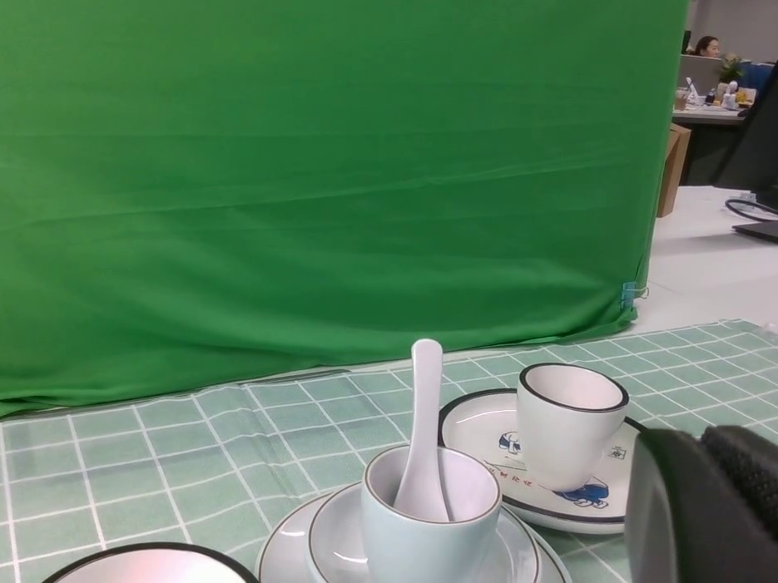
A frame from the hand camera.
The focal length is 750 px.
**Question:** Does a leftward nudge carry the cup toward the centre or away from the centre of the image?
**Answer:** Toward the centre.

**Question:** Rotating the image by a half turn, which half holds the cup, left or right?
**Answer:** Left.

